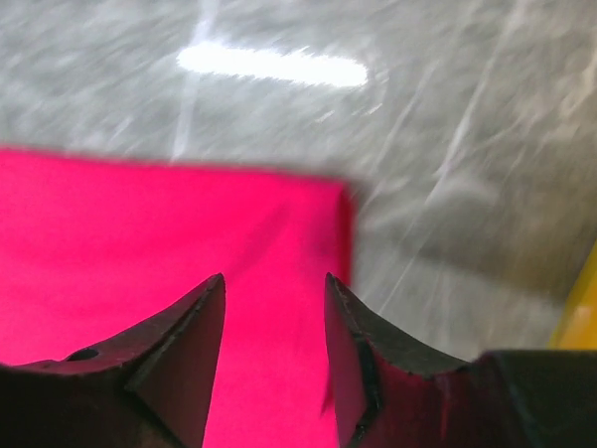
Straight-line distance, gripper fingertips to the red cloth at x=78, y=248?
A) 0.17 meters B) 0.34 meters
A
